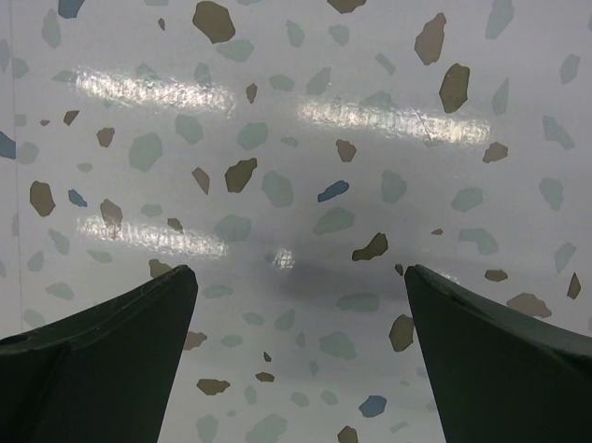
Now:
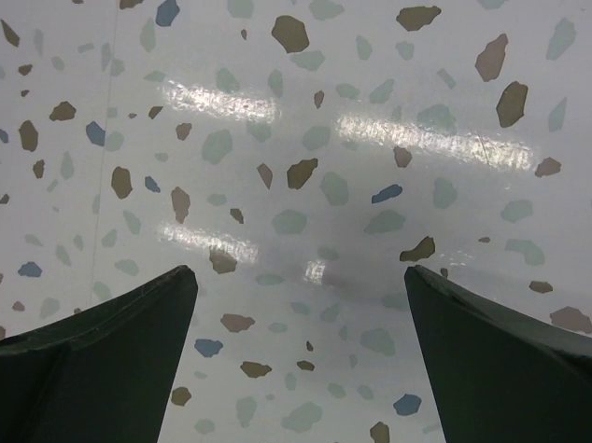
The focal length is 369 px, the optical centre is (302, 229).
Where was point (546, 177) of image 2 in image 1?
[494, 163]
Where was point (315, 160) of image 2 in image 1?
[253, 160]
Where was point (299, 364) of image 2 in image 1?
[258, 376]
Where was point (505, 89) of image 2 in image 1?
[447, 73]
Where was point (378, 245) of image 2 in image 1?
[329, 246]
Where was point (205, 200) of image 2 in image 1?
[139, 211]
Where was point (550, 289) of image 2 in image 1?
[505, 277]
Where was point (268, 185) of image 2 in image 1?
[206, 190]
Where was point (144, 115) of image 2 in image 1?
[58, 121]
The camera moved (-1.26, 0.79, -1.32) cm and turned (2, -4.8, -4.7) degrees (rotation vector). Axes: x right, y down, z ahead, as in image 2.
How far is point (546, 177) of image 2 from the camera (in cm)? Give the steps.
Same point in image 1: (494, 163)
Lens distortion: small
With the camera's turn undone = (494, 163) rotated by (-2, 4.8, 4.7) degrees = (539, 191)
Shift in y = 191 - 177 = 14 px
Pixels from centre = 191 - 229 = -38 px
Depth = (focal length * move down - pixels from centre * move ahead) / shift = (369 * 0.79 - (-38) * (-1.32)) / 14 = (291.51 - 50.16) / 14 = 241.35 / 14 = 17.2 cm
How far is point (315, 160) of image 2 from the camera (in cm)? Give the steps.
Same point in image 1: (253, 160)
Lens distortion: small
With the camera's turn undone = (253, 160) rotated by (-2, 4.8, 4.7) degrees = (290, 171)
Shift in x = 290 - 315 = -25 px
Pixels from centre = 290 - 302 = -12 px
Depth = (focal length * move right - pixels from centre * move ahead) / shift = (369 * (-1.26) - (-12) * (-1.32)) / (-25) = (-464.94 - 15.84) / (-25) = -480.78 / (-25) = 19.2 cm
